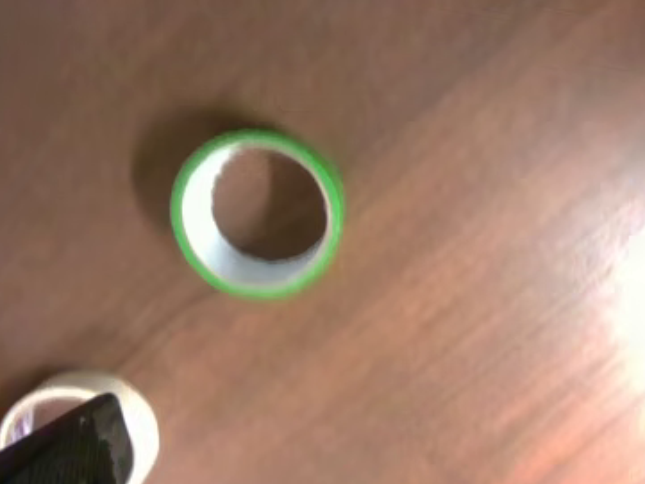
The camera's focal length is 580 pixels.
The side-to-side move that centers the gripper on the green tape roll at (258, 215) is 86 mm to the left.
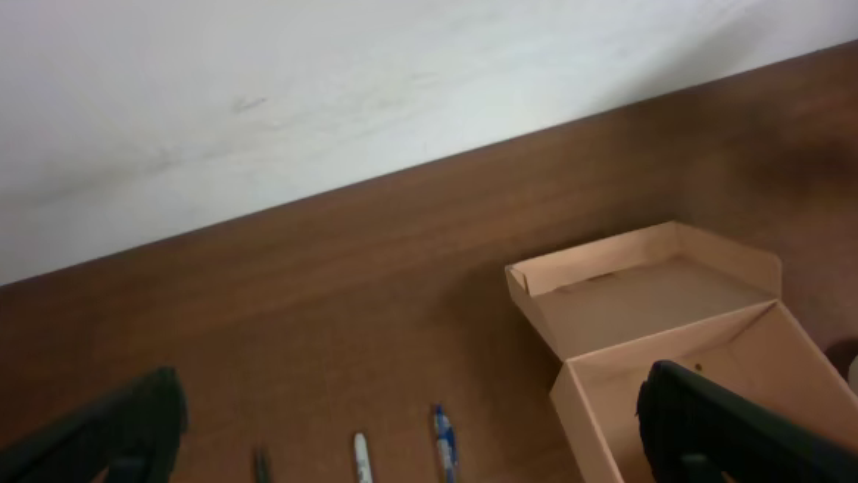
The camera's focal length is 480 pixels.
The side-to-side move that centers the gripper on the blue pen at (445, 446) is 27 mm to the right.
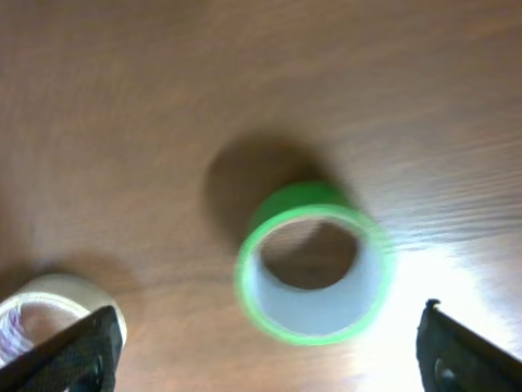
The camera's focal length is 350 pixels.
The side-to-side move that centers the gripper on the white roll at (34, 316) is 186 mm to the left.
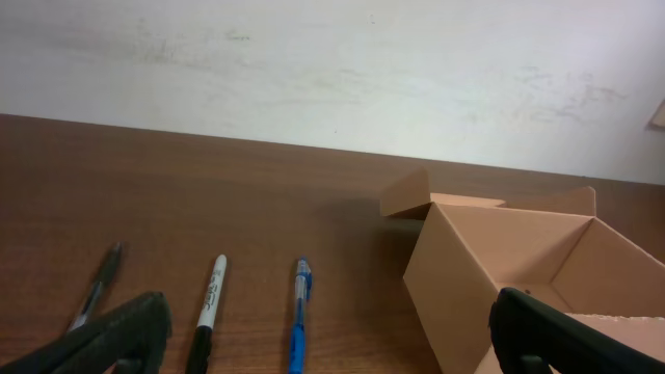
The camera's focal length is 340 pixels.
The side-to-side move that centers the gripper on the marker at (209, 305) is 104 mm to the left.
